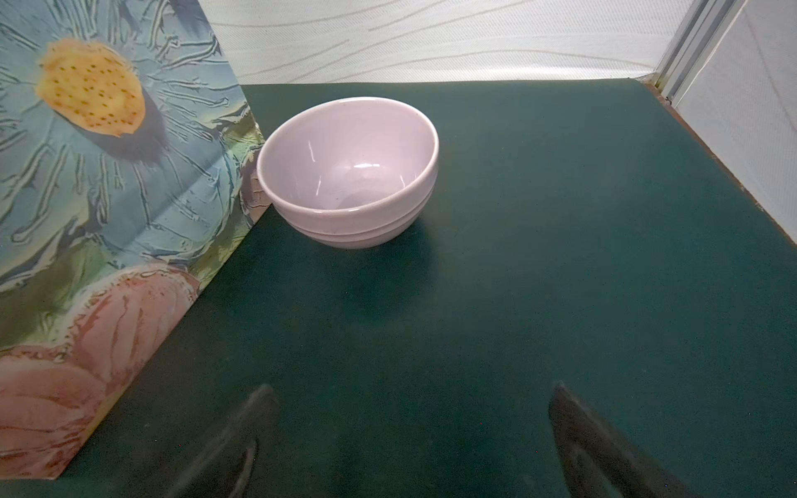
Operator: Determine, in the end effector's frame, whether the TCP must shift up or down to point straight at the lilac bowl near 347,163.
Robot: Up.
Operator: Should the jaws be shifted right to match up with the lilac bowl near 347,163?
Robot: No.
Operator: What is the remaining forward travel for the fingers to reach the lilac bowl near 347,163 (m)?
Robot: 0.179 m.
